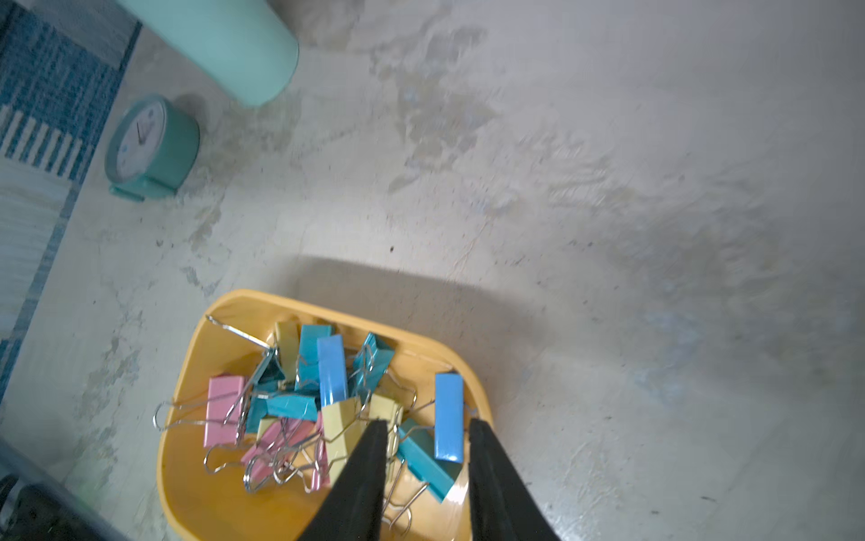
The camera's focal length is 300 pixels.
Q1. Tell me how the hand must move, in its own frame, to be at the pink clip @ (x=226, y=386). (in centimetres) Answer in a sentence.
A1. Using the gripper's own axes, the move from the fingertips to the pink clip @ (x=226, y=386) is 17.0 cm left, 10.9 cm down and 12.3 cm forward.

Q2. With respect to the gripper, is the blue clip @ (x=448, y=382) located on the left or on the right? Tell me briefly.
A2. Right, as far as I can tell.

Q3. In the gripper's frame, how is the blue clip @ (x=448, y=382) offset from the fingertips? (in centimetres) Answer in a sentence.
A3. You'd move 1.2 cm right, 5.9 cm down and 8.0 cm forward.

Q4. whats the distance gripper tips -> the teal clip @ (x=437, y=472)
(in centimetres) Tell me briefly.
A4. roughly 13.8 cm

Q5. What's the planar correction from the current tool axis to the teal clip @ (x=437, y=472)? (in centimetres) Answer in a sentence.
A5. The sideways and vertical offset from the gripper's axis to the teal clip @ (x=437, y=472) is 0.6 cm right and 12.1 cm down.

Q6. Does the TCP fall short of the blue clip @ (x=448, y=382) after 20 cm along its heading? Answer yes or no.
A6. no

